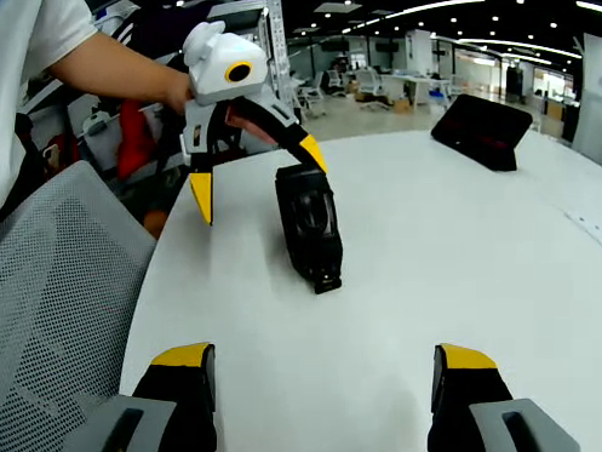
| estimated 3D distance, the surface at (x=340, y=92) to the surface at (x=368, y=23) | 1.85 meters |
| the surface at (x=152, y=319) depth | 0.21 meters |
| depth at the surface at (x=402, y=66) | 4.46 meters |
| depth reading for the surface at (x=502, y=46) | 3.18 meters |
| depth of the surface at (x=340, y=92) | 4.67 meters |
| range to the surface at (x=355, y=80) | 4.43 meters |
